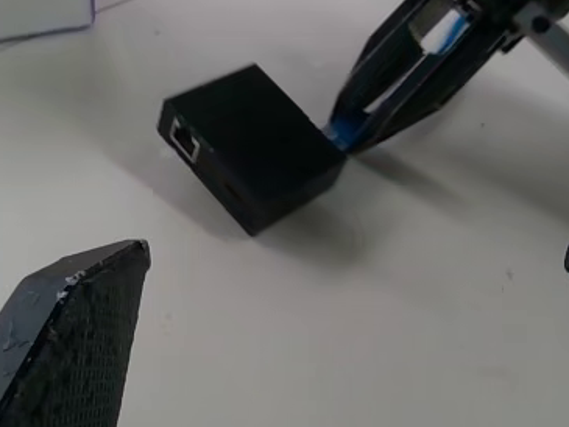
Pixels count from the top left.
Q: is the box over 15 cm wide
True or false?
A: False.
Q: depth from camera for the box
A: 22.9 cm.
